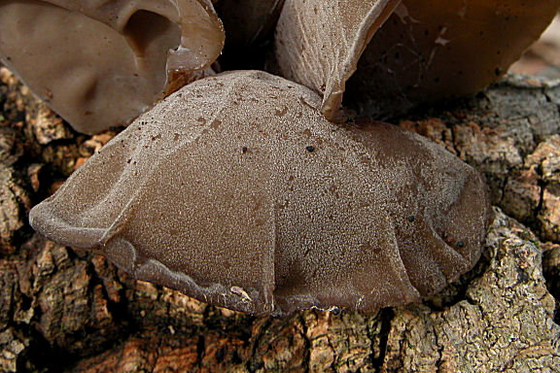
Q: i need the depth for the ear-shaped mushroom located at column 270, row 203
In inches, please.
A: Roughly 5.2 in
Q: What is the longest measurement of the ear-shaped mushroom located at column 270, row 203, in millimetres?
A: Roughly 58 mm
